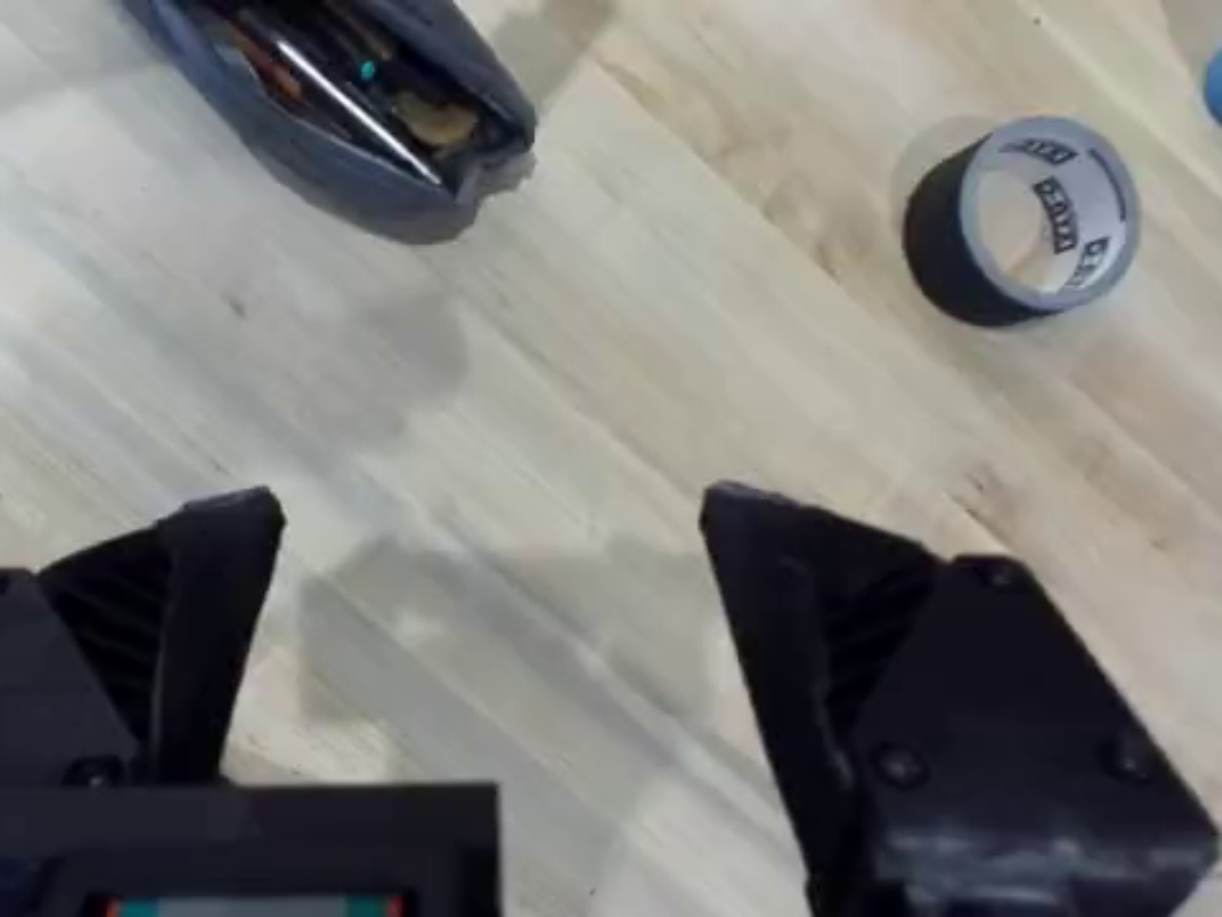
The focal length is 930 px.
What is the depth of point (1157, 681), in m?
0.486
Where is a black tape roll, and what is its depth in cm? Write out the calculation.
Location: (1052, 154)
Edge pixels: (980, 142), (1064, 310)
Size in the image = √((1064 - 980)² + (310 - 142)²) = 188 px
Physical size ≈ 8.9 cm
Depth = focal length · physical size / size in the image = 930 · 8.9 / 188 = 44.0 cm
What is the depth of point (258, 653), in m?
0.437
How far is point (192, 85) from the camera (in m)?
0.446
